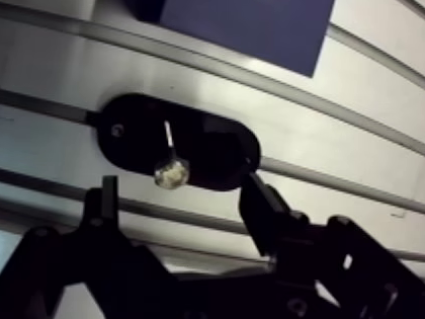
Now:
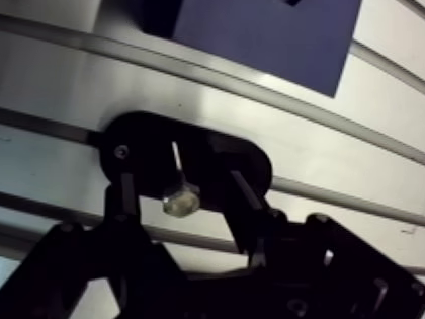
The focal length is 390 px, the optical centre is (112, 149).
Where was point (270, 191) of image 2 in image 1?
[258, 171]
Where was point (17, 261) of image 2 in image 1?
[18, 236]
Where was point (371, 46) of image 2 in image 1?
[357, 33]
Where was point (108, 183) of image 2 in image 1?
[105, 161]
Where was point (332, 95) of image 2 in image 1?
[310, 75]
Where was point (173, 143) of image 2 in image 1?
[165, 122]
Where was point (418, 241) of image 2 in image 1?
[408, 225]
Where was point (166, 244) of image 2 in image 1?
[160, 220]
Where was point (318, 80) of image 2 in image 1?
[296, 61]
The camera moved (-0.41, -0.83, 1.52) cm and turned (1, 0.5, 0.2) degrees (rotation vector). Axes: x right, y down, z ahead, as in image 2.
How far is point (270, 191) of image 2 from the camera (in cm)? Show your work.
In image 1: (258, 171)
Lens distortion: too large to triangulate
Depth ≈ 23.3 cm
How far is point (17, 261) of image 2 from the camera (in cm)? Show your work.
In image 1: (18, 236)
Lens distortion: too large to triangulate
Depth ≈ 22.3 cm
